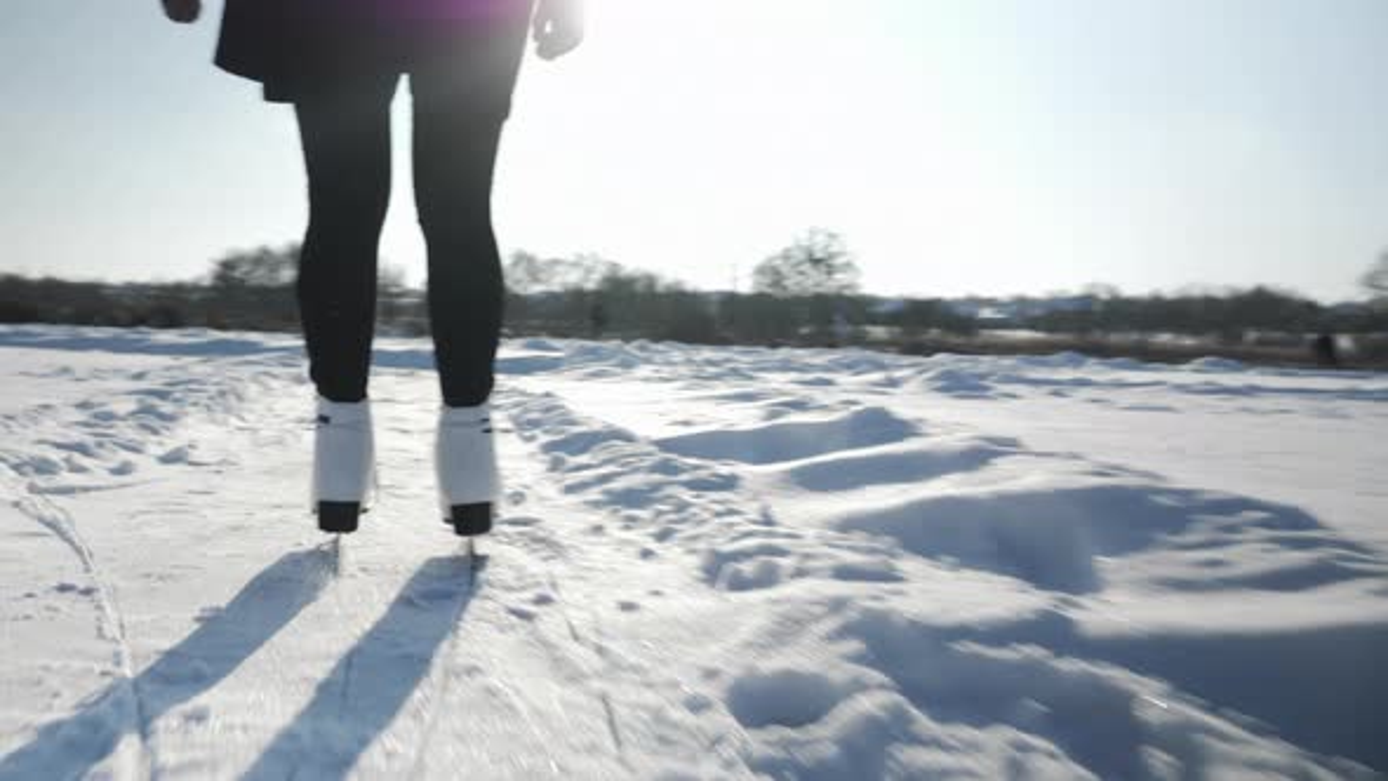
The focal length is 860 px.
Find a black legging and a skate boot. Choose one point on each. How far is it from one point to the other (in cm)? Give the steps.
Black legging: pixel (441, 208), depth ≈ 144.8 cm
Skate boot: pixel (342, 464), depth ≈ 139.1 cm
Offset in the image plane ≈ 44.9 cm
Depth offset = 144.8 - 139.1 = 5.7 cm
Straight-line distance = √(offset in the image plane² + depth offset²) = √(44.9² + 5.7²) = 45.3 cm
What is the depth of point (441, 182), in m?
1.446
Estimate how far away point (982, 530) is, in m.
1.491
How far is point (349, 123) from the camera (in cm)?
138.2
